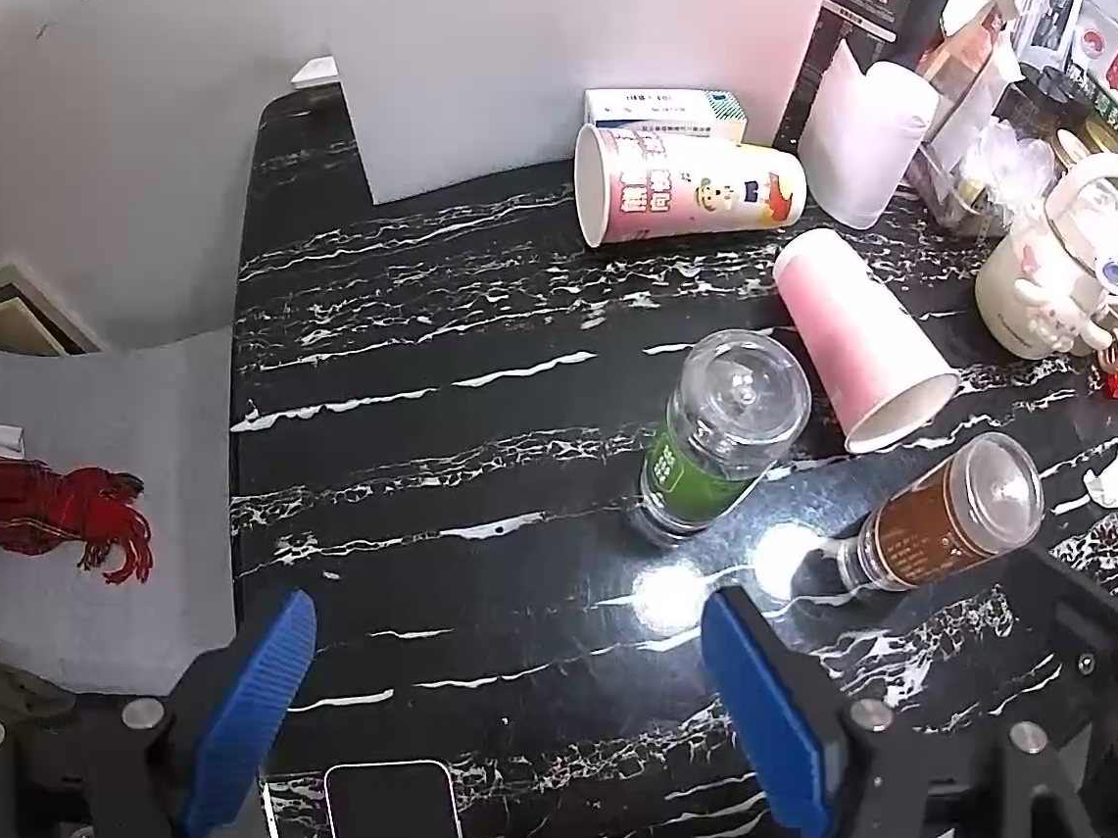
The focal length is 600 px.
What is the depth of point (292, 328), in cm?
41.6
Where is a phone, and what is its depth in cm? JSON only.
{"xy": [392, 813], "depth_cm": 27.6}
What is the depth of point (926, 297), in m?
0.404
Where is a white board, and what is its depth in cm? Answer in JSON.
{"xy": [473, 7], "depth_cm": 32.7}
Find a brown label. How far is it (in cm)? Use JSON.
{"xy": [920, 543], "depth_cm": 25.7}
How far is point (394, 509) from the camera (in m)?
0.356
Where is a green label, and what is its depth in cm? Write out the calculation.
Pixel: (692, 494)
Edges: (647, 454), (729, 508)
Apparent size = √((729 − 647)² + (508 − 454)²) = 98 px
Actual size ≈ 4.9 cm
Depth = focal length × actual size / apparent size = 600 × 4.9 / 98 = 30.0 cm
